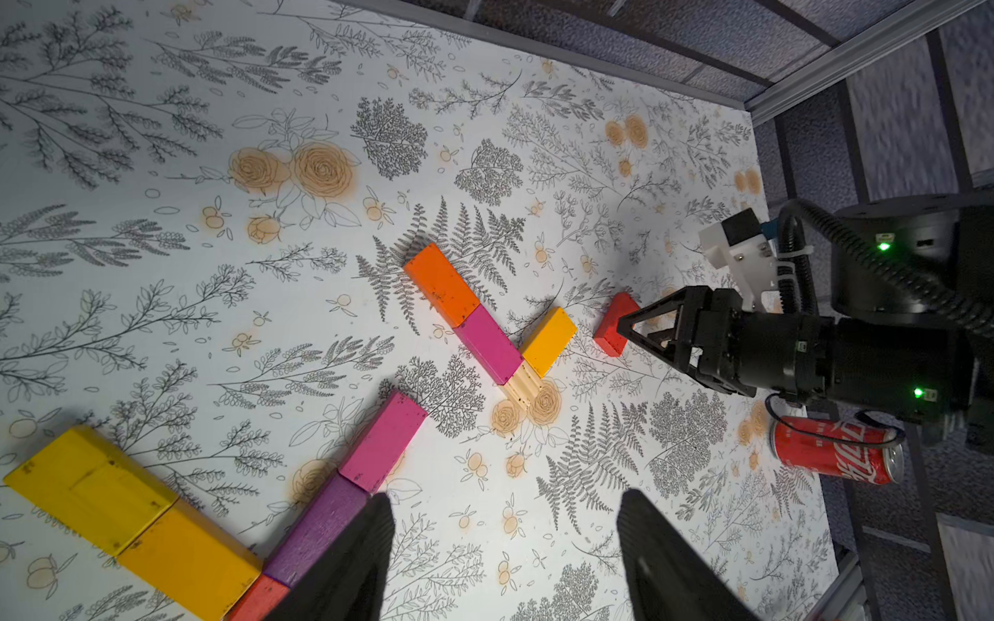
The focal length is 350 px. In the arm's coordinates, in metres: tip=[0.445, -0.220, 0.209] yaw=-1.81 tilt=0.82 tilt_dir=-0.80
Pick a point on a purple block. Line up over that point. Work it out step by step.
Purple block: pixel (317, 529)
Going straight down, the gripper lands at: (381, 433)
Gap right in the picture ≈ -0.035 m
Gap up in the picture ≈ -0.052 m
Picture right, in the arm's axes = (cos(yaw), sin(yaw)) = (cos(-1.81), sin(-1.81)) = (-0.237, -0.972)
Picture up, in the arm's axes = (-sin(yaw), cos(yaw)) = (0.972, -0.237)
Move = gap right · picture right + gap up · picture up = -0.035 · (-0.237, -0.972) + (-0.052) · (0.972, -0.237) = (-0.042, 0.046) m
New position = tip + move = (0.445, -0.220) + (-0.042, 0.046) = (0.403, -0.174) m
Length of the move = √((-0.042)² + 0.046²) = 0.062 m
Lined up before moving (within 0.02 m)? 0.062 ≥ 0.02, so no
